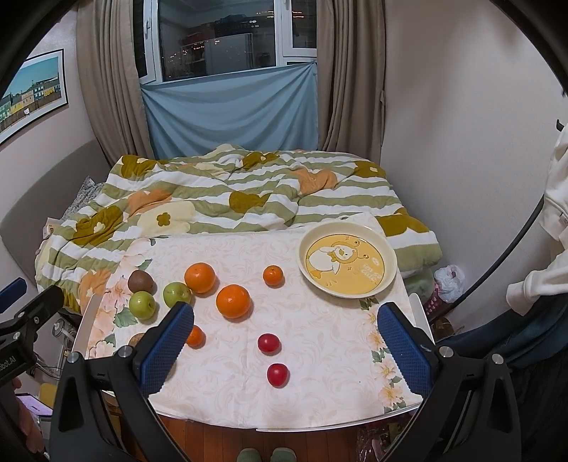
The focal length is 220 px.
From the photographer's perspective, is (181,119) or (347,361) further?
(181,119)

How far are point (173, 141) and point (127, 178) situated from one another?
24.91 inches

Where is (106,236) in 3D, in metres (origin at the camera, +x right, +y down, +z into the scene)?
(-0.876, -0.032, 0.809)

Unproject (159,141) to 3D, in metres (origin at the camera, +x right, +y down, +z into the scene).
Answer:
(-1.005, -0.810, 1.401)

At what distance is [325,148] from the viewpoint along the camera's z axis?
145.4 cm

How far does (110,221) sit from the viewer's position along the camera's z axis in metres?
0.847

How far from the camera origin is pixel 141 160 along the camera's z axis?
100.1 centimetres

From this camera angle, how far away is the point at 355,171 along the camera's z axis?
1.093 m

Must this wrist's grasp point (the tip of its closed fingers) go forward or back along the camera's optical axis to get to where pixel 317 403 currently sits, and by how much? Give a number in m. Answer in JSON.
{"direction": "forward", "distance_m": 0.115}

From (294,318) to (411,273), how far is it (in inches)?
18.03

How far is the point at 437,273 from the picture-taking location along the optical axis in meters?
0.713

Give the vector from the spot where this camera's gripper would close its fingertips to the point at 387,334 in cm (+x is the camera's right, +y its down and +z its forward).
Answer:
(5.0, 0.9, -3.6)

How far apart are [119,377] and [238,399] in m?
0.270

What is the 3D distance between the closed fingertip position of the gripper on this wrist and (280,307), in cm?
24.9

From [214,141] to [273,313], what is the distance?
1521 millimetres

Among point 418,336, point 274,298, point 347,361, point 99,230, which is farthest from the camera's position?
point 99,230

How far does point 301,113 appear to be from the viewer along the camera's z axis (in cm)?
139.1

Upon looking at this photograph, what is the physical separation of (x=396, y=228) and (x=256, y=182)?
692 millimetres

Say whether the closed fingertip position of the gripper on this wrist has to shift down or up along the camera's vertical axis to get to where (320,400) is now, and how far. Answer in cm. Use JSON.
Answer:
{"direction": "down", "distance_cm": 18.6}

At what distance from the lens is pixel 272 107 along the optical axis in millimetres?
1347

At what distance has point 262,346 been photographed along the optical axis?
296 millimetres

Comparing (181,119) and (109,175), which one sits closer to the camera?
(109,175)

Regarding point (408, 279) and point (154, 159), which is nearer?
point (408, 279)

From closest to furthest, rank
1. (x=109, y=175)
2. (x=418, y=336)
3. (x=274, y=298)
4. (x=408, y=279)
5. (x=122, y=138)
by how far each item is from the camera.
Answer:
(x=418, y=336)
(x=274, y=298)
(x=408, y=279)
(x=109, y=175)
(x=122, y=138)

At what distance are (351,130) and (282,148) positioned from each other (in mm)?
545

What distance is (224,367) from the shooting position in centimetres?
28.8

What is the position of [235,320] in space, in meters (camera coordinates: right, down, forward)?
(-0.084, 0.132, 0.349)
